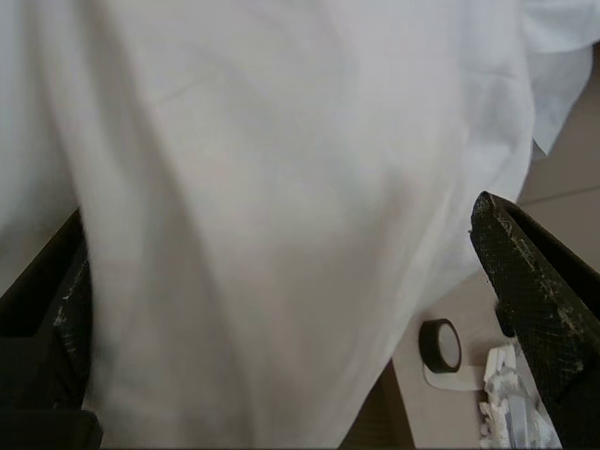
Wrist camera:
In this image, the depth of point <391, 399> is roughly 0.426m.
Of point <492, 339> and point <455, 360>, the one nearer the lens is point <455, 360>.
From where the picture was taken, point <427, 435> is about 0.445m away.
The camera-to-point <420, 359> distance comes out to 0.457m.
